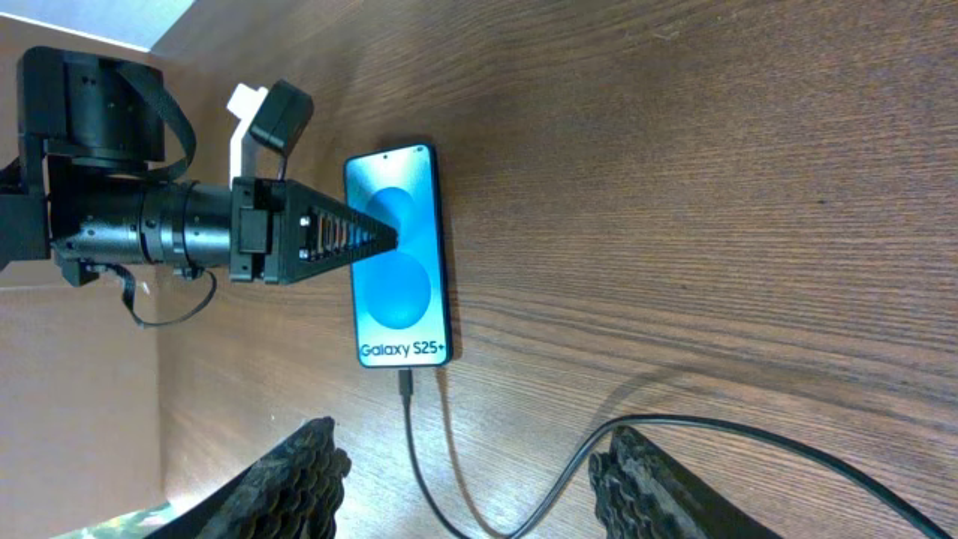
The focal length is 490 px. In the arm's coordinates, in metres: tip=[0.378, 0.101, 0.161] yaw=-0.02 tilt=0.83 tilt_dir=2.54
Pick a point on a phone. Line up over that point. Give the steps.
Phone: pixel (400, 301)
Going straight down, the gripper lands at: (729, 342)
Offset right in the image ≈ -0.216 m
Offset up in the image ≈ 0.007 m
Image right, in the arm's axes = (cos(yaw), sin(yaw)) = (cos(-0.02), sin(-0.02)) = (1.000, -0.020)
Image up, in the arm's axes = (-sin(yaw), cos(yaw)) = (0.020, 1.000)
Move = offset right × image right + offset up × image up = -0.216 × (1.000, -0.020) + 0.007 × (0.020, 1.000) = (-0.216, 0.011) m
Goal = tip + move = (0.378, 0.101) + (-0.216, 0.011) = (0.162, 0.112) m
Length of the move = √((-0.216)² + 0.011²) = 0.216 m
Lined up before moving (within 0.02 m)? 0.216 ≥ 0.02, so no
